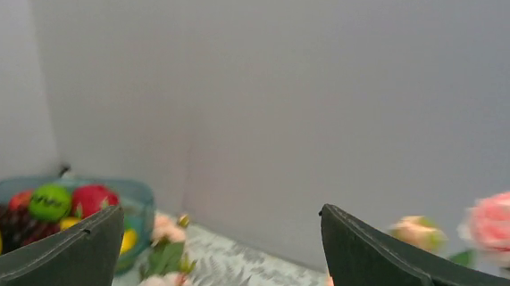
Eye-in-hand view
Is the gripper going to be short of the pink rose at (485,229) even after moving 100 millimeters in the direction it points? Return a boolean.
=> false
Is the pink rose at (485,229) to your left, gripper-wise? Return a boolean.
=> false
